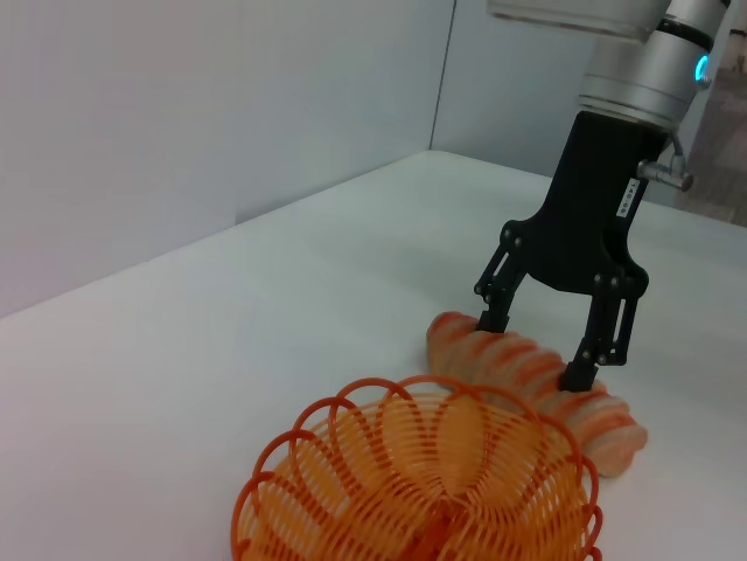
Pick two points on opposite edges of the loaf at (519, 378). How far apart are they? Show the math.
Physical size ≈ 13.0 cm
Edges: (431, 325), (639, 450)
Apparent size = √((639 − 431)² + (450 − 325)²) = 243 px
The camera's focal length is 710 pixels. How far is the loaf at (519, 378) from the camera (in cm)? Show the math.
Depth = focal length × physical size ÷ apparent size = 710 × 13.0 ÷ 243 = 38.0 cm
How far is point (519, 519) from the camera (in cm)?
30.4
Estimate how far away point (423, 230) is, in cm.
64.1
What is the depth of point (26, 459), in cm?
33.3
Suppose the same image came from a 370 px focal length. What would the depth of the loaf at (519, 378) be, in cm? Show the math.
Depth = focal length × physical size ÷ apparent size = 370 × 13.0 ÷ 243 = 19.8 cm
